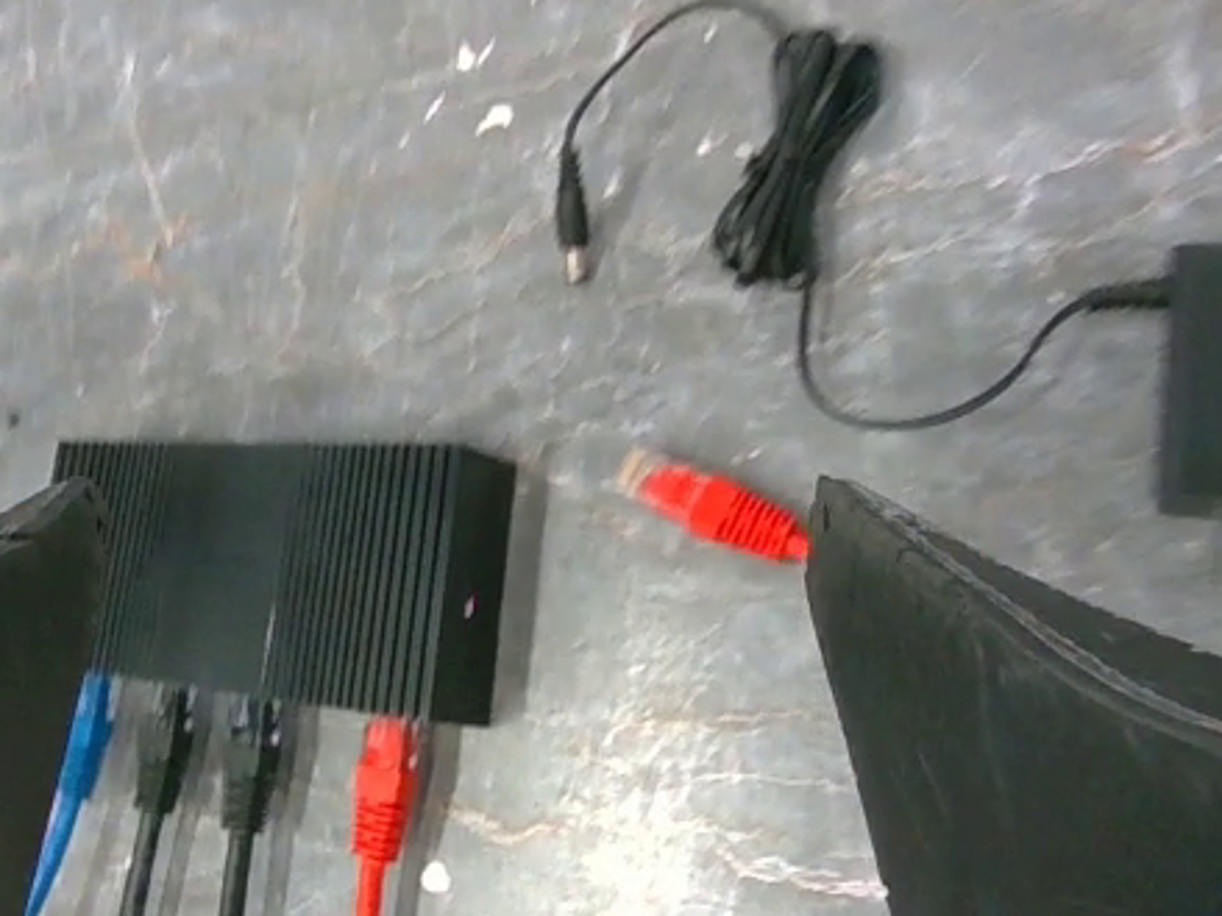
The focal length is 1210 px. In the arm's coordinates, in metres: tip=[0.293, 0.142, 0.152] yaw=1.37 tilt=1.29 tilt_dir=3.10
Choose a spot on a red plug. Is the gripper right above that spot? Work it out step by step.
Red plug: at (725, 516)
Where the gripper would land: (768, 644)
Offset right in the picture ≈ -0.004 m
Offset up in the picture ≈ 0.028 m
Picture right, in the arm's axes = (cos(yaw), sin(yaw)) = (cos(1.37), sin(1.37)) = (0.199, 0.980)
Picture up, in the arm's axes = (-sin(yaw), cos(yaw)) = (-0.980, 0.199)
Move = offset right × picture right + offset up × picture up = -0.004 × (0.199, 0.980) + 0.028 × (-0.980, 0.199) = (-0.028, 0.002) m
Target = tip + move = (0.293, 0.142) + (-0.028, 0.002) = (0.265, 0.144) m
Distance to move = √((-0.028)² + 0.002²) = 0.028 m
Lined up (within 0.02 m)? 0.028 ≥ 0.02, so no
